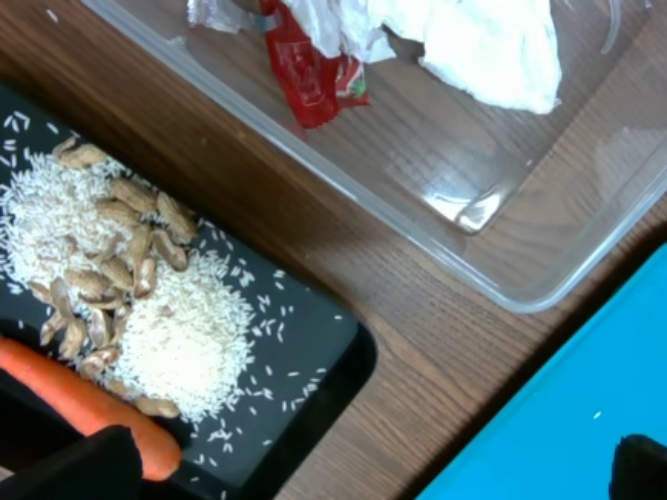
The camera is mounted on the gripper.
Along the gripper's axis, how far is the carrot ahead of the jaws?
A: 40.4 in B: 6.2 in C: 11.6 in D: 21.7 in
Answer: B
Need the left-right offset of the carrot wrt the fingertips.
A: right 6.9 in B: left 6.9 in
Answer: B
